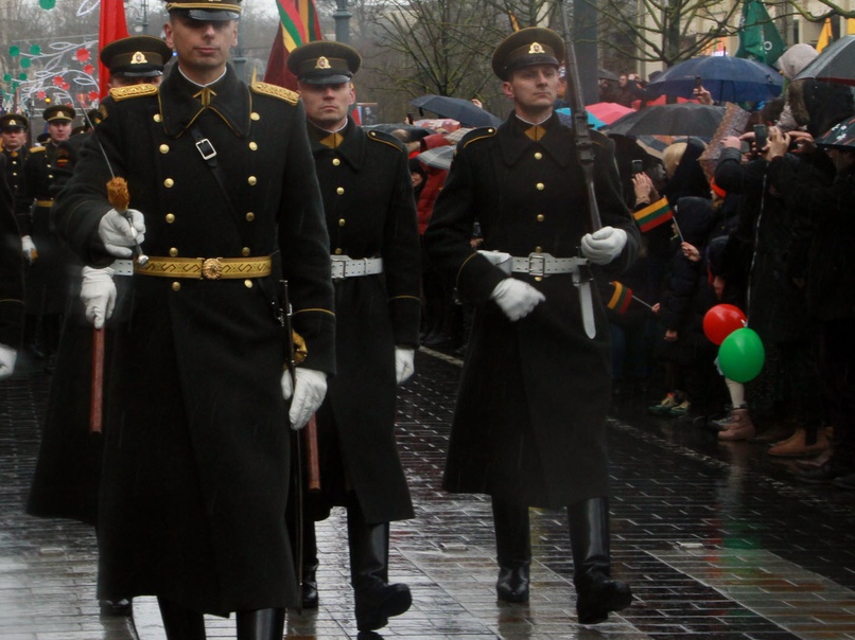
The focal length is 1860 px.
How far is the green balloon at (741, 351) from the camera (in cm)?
1019.5
